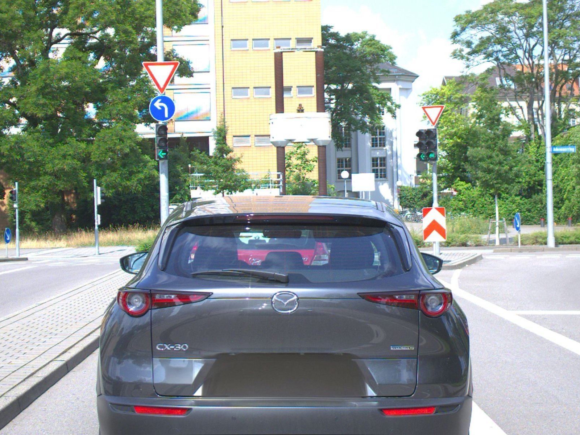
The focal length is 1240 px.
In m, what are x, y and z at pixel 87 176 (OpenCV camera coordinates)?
(-10.74, -2.18, 65.90)

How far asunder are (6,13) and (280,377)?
6134cm

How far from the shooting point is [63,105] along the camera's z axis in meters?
65.1

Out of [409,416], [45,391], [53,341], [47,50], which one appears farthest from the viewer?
[47,50]

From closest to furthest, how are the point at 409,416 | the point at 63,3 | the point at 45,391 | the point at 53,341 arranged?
the point at 409,416, the point at 45,391, the point at 53,341, the point at 63,3

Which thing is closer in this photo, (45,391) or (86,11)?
(45,391)

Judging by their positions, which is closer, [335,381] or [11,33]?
[335,381]

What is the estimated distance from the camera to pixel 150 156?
6869 centimetres

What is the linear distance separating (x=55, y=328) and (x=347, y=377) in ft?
28.4

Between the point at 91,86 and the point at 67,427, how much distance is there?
58.9 m

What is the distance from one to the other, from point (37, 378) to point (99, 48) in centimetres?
6789

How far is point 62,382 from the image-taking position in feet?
32.9

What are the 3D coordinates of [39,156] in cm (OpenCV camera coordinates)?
(-1308, -318, 6478)

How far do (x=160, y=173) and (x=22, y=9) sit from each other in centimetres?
1138

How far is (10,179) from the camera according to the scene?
2576 inches

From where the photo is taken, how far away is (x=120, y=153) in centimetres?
6675

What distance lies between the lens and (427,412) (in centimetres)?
536

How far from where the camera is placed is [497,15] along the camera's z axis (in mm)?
80093

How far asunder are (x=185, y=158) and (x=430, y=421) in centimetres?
6993

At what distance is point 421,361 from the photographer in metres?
5.44

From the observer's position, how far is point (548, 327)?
15.2m

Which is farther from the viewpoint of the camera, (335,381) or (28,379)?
(28,379)

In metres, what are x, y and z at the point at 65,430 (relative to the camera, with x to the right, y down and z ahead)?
(-1.50, 1.40, 8.25)
